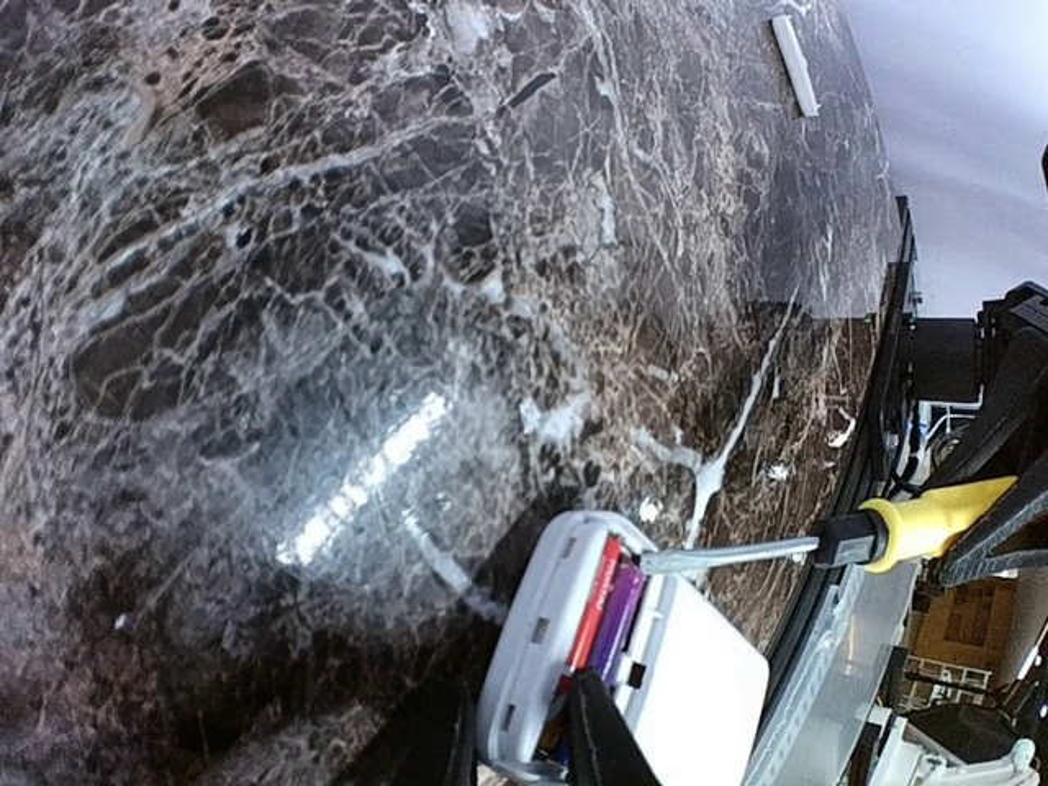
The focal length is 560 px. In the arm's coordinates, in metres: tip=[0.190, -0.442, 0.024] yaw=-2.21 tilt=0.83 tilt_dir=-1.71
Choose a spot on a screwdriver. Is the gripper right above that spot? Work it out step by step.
Screwdriver: at (886, 533)
Spot straight below the gripper: (483, 671)
Gap right in the picture ≈ 0.087 m
Gap up in the picture ≈ 0.016 m
Picture right, in the arm's axes = (cos(yaw), sin(yaw)) = (cos(-2.21), sin(-2.21)) = (-0.597, -0.803)
Picture up, in the arm's axes = (-sin(yaw), cos(yaw)) = (0.803, -0.597)
Move = gap right × picture right + gap up × picture up = 0.087 × (-0.597, -0.803) + 0.016 × (0.803, -0.597) = (-0.039, -0.079) m
Target = tip + move = (0.190, -0.442) + (-0.039, -0.079) = (0.151, -0.521) m
Distance to move = √((-0.039)² + (-0.079)²) = 0.088 m
Lined up (within 0.02 m)? 0.088 ≥ 0.02, so no
